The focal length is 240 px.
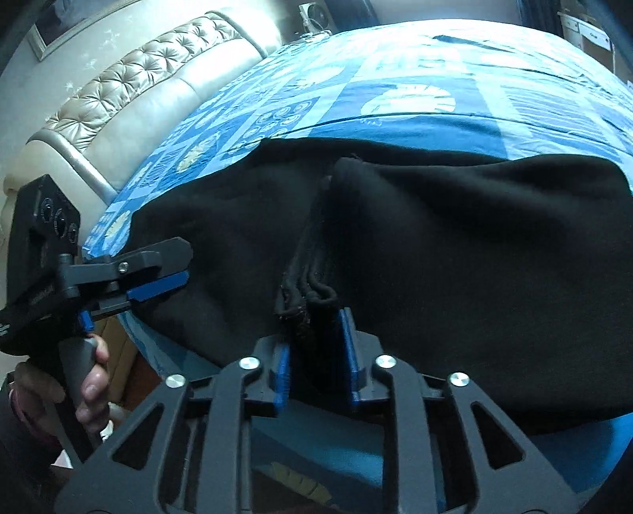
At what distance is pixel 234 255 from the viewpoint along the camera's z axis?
0.181 metres

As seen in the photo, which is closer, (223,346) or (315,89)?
(223,346)

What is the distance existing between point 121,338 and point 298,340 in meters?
1.093

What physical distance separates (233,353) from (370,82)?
42.2cm

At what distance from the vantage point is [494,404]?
47 millimetres

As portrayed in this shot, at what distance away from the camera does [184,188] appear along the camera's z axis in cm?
29.4

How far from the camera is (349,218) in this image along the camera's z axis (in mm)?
142

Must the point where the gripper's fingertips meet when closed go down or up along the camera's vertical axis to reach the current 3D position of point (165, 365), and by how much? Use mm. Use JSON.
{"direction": "down", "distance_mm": 66}

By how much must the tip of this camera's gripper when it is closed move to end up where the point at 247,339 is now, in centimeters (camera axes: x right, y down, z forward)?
(-4.5, 1.7, 1.4)

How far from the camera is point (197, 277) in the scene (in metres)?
0.187

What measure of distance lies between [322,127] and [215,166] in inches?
7.70

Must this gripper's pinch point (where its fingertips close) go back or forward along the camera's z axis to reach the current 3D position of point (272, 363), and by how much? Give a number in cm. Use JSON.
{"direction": "back", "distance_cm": 5.1}

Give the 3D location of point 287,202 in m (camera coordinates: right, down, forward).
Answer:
(-0.023, -0.042, 0.190)

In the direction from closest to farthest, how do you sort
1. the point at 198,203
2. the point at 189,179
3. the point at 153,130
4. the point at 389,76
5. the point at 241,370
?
the point at 241,370, the point at 198,203, the point at 389,76, the point at 189,179, the point at 153,130

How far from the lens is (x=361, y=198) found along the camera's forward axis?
14.1 centimetres

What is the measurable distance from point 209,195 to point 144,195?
1.380 ft

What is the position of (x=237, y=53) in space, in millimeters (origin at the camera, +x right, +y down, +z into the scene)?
(-457, -1173, 991)

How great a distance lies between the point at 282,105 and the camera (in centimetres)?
41.2

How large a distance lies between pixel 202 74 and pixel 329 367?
4.492ft

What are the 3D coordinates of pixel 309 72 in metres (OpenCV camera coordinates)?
(-0.018, -0.488, 0.515)

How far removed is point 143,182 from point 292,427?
776 millimetres

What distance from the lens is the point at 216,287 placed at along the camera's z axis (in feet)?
0.571

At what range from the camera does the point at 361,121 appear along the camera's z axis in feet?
0.837

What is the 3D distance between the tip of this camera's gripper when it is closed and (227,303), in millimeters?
74

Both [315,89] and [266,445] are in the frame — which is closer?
[266,445]

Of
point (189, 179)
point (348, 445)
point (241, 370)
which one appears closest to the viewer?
point (241, 370)

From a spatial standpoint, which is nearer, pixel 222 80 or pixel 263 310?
pixel 263 310
